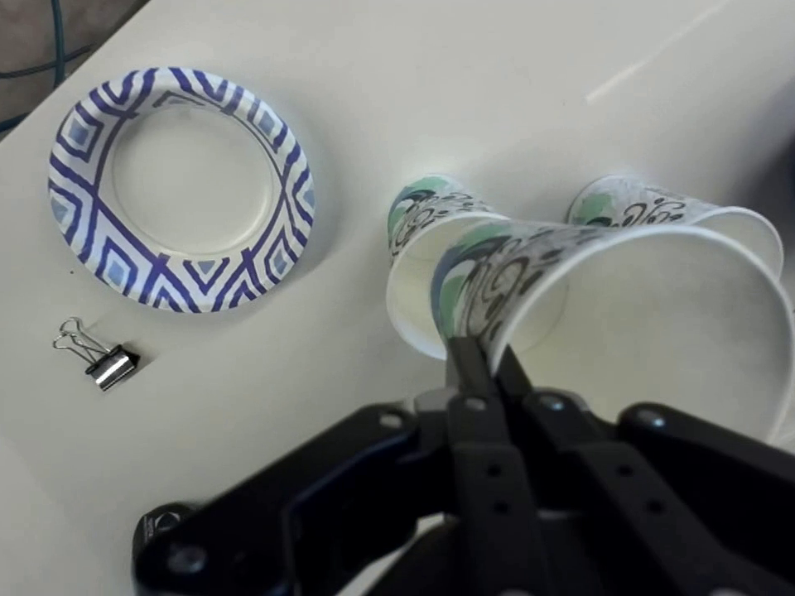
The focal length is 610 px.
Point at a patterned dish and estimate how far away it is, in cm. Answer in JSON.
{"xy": [208, 280], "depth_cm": 40.0}
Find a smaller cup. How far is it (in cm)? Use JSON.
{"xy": [620, 201], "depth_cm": 37.9}
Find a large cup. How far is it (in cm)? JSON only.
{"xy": [638, 313], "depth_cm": 20.0}
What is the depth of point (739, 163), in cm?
42.9
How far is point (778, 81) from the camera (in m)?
0.401
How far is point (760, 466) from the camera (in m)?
0.104
